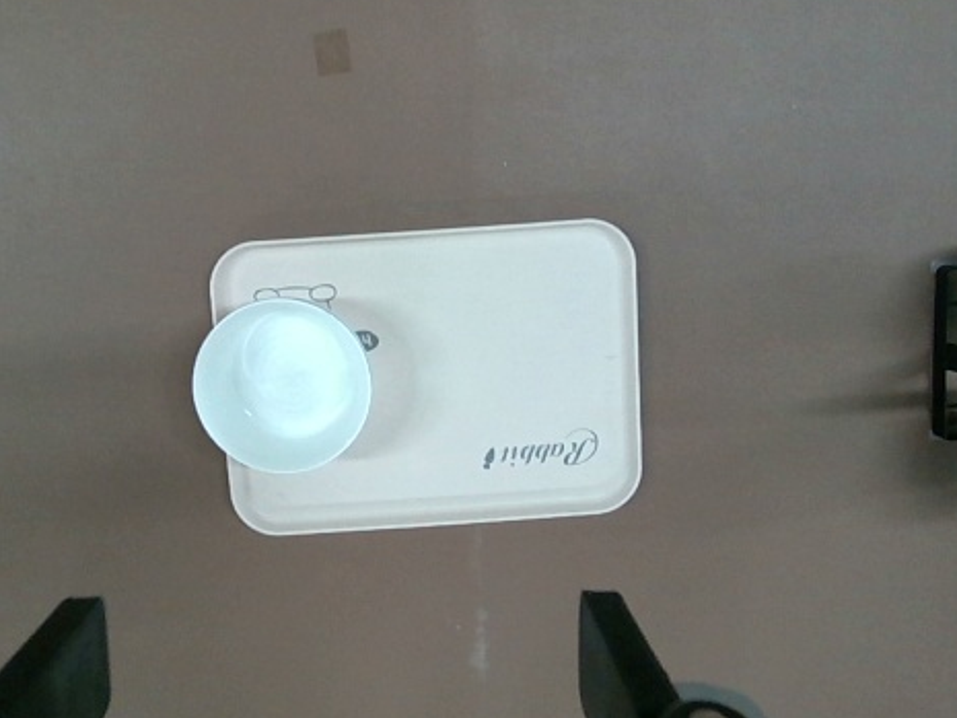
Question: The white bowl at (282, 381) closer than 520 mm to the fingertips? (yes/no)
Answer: Yes

